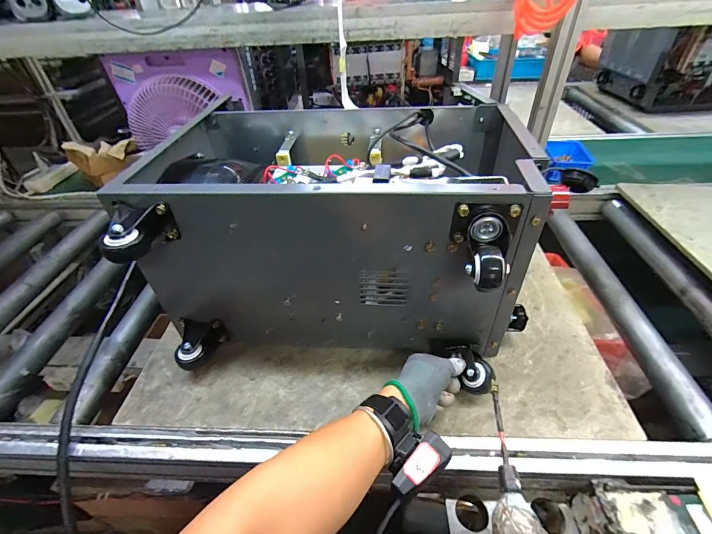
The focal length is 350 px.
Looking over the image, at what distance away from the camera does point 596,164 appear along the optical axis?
1.033m

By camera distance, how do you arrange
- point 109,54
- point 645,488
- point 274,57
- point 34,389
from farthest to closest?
1. point 274,57
2. point 34,389
3. point 109,54
4. point 645,488

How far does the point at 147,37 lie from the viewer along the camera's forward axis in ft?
2.428

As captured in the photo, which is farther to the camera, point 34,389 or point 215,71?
point 34,389

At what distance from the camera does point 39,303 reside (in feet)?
3.627

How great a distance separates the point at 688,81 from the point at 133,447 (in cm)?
199.6

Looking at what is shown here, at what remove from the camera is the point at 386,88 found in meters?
1.389

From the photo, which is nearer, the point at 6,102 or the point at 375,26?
the point at 375,26

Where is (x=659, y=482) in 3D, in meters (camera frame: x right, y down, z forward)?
(0.336, 0.238, 0.390)

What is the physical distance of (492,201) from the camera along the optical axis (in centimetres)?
37.6

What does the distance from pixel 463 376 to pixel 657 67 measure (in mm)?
1430

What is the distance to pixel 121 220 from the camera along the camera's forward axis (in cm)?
39.3

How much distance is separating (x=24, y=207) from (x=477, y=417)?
4.549 feet

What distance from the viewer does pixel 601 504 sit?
1.234ft

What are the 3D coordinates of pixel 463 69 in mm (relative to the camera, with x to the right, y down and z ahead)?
(519, -957, 1709)

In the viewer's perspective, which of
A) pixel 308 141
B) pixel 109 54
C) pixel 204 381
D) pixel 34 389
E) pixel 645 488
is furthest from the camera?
pixel 34 389

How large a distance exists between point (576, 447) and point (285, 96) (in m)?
1.485

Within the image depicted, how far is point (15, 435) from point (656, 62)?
6.312ft

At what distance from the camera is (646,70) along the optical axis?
125.9cm

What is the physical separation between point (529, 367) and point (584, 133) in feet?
3.449

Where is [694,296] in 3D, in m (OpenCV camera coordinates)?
(0.624, 0.055, 0.651)

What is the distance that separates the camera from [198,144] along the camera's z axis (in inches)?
24.58

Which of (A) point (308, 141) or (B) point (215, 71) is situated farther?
(B) point (215, 71)
